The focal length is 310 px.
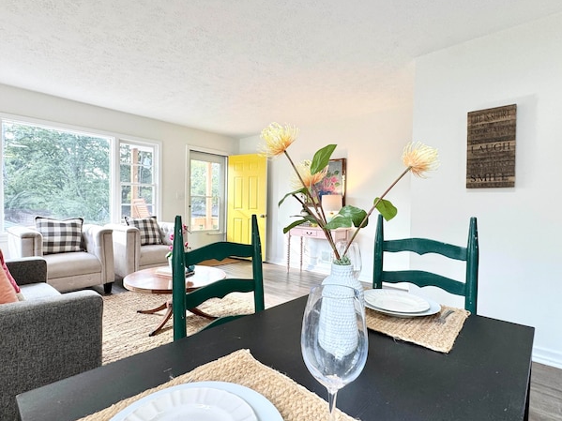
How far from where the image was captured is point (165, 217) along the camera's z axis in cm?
491

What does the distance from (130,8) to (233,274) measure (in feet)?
10.9

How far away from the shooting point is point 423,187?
2657mm

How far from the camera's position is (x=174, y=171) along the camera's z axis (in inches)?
198

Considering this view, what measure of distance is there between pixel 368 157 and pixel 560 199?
2430mm

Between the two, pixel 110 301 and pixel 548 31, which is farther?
pixel 110 301

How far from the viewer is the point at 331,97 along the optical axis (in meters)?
3.68

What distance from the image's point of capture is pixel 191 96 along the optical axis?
144 inches

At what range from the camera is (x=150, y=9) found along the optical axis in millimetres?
2018

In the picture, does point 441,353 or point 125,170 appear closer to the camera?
point 441,353

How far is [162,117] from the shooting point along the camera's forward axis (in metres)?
4.62

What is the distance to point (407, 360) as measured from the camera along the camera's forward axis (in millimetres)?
724

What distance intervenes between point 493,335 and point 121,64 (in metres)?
3.30

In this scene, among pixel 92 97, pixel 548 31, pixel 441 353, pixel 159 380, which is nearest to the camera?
pixel 159 380

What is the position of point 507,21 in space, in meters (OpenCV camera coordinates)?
(1.56, -1.30, 2.12)

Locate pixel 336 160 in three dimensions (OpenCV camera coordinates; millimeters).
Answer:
(824, -740, 4564)

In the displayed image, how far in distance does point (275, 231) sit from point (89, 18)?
3922mm

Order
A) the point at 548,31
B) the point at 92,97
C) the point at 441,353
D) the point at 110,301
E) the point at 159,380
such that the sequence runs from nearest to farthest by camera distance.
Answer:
the point at 159,380
the point at 441,353
the point at 548,31
the point at 110,301
the point at 92,97

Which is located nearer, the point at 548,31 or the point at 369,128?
the point at 548,31

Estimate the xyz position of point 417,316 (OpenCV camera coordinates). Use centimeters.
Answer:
(42, 33, 95)

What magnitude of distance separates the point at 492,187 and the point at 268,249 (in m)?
3.75

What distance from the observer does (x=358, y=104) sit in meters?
3.90

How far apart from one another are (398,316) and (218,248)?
684 millimetres
